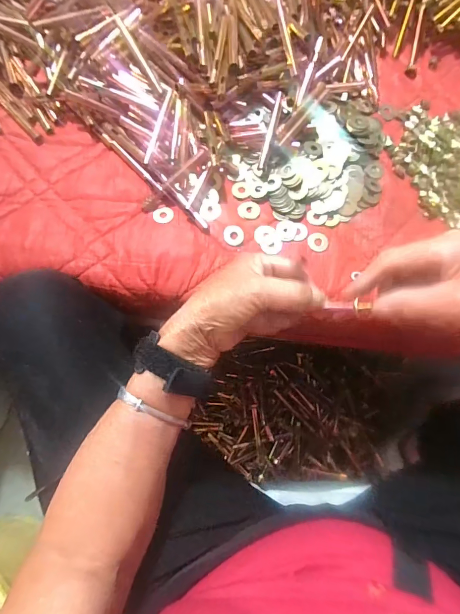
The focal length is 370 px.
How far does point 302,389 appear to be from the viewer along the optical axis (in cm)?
66.0

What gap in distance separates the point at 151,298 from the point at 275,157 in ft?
0.69

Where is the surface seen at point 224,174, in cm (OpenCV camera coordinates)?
(-0.6, -14.8, 41.6)

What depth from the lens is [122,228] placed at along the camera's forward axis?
0.40 m

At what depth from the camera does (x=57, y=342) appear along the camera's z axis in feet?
1.12

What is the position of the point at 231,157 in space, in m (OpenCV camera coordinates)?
(0.002, -0.171, 0.427)

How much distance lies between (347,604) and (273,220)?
1.102 feet

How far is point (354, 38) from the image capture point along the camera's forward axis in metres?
0.44

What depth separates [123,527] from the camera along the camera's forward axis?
0.915 feet

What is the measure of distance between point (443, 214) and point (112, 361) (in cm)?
39.1

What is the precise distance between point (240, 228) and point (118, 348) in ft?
0.60

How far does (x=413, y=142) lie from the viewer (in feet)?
1.41

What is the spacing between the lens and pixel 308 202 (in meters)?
0.41

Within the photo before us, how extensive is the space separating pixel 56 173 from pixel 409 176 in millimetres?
401

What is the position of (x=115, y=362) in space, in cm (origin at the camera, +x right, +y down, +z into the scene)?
(-11.8, 5.7, 38.5)

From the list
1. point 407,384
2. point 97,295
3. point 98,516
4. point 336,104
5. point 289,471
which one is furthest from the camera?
point 407,384

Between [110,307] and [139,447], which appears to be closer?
[139,447]

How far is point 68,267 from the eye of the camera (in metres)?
0.38

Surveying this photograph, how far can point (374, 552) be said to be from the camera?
309 mm

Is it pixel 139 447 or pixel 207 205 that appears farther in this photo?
pixel 207 205

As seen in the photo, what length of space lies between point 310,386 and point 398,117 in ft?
1.43

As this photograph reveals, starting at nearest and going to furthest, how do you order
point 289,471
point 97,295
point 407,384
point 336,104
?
1. point 97,295
2. point 336,104
3. point 289,471
4. point 407,384

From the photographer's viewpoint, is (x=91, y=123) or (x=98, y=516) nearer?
(x=98, y=516)
